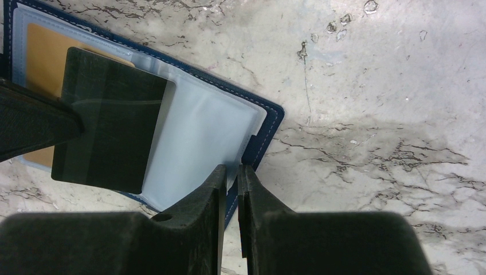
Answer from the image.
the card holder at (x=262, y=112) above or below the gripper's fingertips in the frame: above
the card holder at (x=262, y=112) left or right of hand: right
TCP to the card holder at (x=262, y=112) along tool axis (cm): 2
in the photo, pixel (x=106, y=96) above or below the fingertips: above
